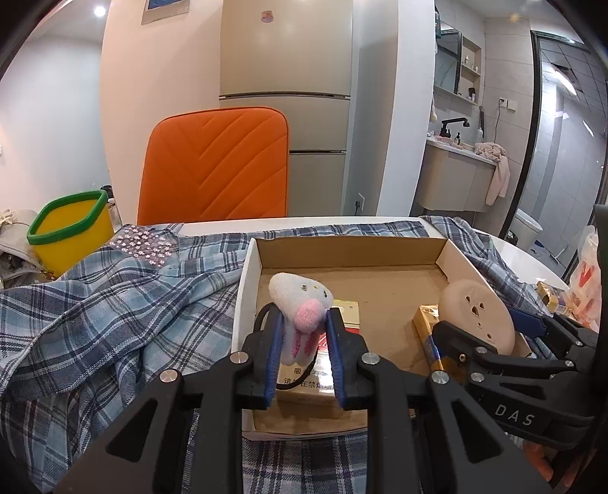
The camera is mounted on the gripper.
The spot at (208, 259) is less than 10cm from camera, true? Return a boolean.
False
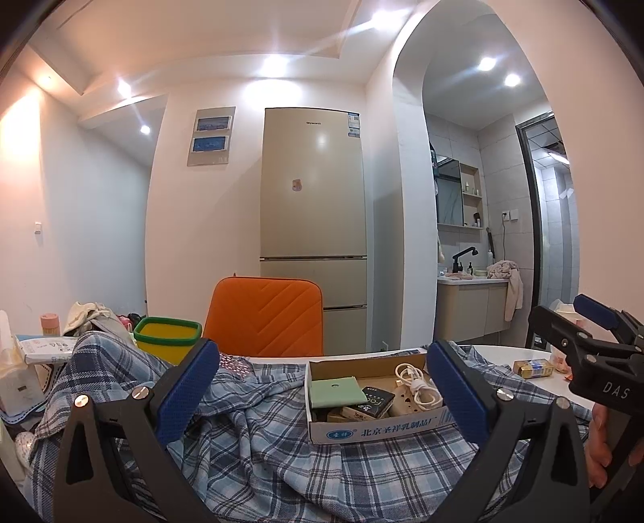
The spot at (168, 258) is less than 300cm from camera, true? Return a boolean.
True
